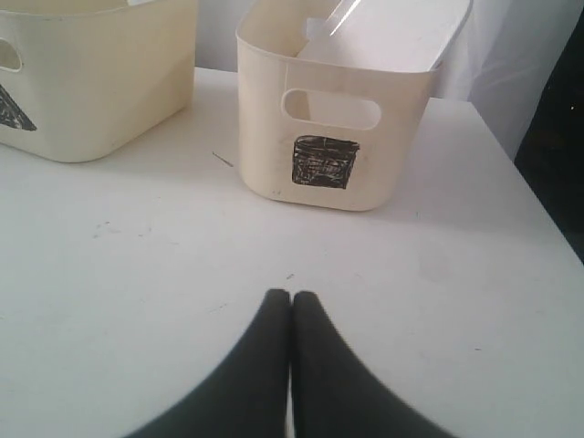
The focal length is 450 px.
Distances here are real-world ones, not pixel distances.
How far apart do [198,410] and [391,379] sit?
25.2cm

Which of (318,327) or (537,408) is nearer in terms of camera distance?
(318,327)

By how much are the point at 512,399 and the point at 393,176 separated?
0.199m

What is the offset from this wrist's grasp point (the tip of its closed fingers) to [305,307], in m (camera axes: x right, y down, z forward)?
(0.004, -0.006, -0.013)

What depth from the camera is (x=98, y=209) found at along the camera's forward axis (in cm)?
40.7

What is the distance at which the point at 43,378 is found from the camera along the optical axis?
0.268m

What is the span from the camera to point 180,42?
1.689 ft

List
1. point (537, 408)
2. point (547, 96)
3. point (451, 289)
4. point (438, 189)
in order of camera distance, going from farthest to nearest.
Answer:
point (547, 96) → point (438, 189) → point (451, 289) → point (537, 408)

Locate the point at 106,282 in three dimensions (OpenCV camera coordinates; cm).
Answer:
(-13.6, 6.1, 33.5)

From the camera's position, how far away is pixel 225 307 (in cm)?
32.4

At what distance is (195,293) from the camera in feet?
1.092

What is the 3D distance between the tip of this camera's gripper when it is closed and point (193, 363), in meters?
0.189

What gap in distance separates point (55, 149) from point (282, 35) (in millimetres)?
282

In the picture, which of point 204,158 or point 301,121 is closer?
point 301,121

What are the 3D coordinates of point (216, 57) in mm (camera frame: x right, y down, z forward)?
(-126, -243, 771)

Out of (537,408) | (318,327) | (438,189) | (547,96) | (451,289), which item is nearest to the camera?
(318,327)

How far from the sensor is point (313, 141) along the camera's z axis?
1.250ft

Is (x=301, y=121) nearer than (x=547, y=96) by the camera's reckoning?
Yes

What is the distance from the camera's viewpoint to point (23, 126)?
441 mm

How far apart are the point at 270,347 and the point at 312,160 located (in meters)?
0.315

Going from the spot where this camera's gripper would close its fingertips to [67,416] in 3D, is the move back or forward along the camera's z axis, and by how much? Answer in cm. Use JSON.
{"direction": "forward", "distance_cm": 12.9}

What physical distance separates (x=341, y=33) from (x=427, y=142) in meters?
0.178

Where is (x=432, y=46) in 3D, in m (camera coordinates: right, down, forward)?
(0.131, -0.142, 0.417)

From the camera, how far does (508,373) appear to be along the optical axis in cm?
30.2

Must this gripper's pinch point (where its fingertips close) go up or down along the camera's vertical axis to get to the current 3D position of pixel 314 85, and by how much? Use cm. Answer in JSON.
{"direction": "up", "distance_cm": 12.0}

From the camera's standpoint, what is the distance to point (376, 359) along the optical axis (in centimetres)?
30.0

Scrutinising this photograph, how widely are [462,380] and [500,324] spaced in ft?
0.223
